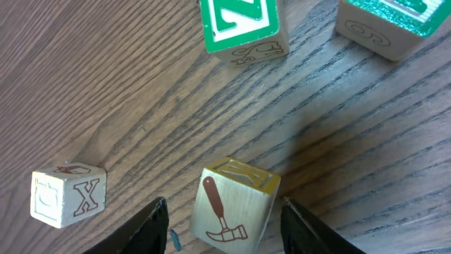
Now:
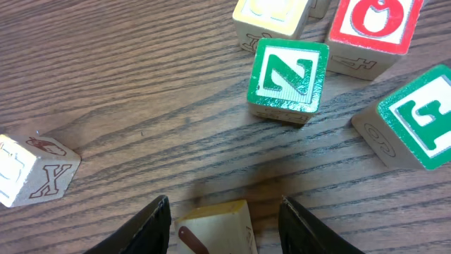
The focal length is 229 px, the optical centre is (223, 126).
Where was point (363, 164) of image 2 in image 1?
[365, 69]
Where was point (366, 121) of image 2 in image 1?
[344, 18]
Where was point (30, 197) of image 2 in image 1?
[74, 215]
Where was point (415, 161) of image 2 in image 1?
[409, 35]
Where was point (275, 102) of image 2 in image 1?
[236, 41]
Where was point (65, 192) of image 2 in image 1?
[104, 204]
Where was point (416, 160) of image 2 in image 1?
[408, 32]
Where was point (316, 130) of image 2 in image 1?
[302, 55]
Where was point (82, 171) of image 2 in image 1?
[111, 181]
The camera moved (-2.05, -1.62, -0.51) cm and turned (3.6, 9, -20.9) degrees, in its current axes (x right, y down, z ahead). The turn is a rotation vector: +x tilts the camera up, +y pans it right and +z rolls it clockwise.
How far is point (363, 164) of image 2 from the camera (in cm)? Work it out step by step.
Match in image 1: (365, 69)
Lens distortion: small
With the camera's turn undone = (365, 69) rotated by (-3.6, -9, 20.9) degrees = (326, 131)
Shift in x = 326 - 363 = -37 px
Pixels from centre = 326 - 223 = 103 px
Depth = (focal length * move right - pixels from centre * move ahead) / shift = (229 * (-2.05) - 103 * (-0.51)) / (-37) = (-469.45 - (-52.53)) / (-37) = -416.92 / (-37) = 11.3 cm
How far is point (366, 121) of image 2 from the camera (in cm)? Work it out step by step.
Match in image 1: (344, 18)
Lens distortion: small
With the camera's turn undone = (344, 18) rotated by (-3.6, -9, 20.9) degrees = (324, 81)
Shift in x = 324 - 366 = -42 px
Pixels from centre = 324 - 223 = 101 px
Depth = (focal length * move right - pixels from centre * move ahead) / shift = (229 * (-2.05) - 101 * (-0.51)) / (-42) = (-469.45 - (-51.51)) / (-42) = -417.94 / (-42) = 10.0 cm
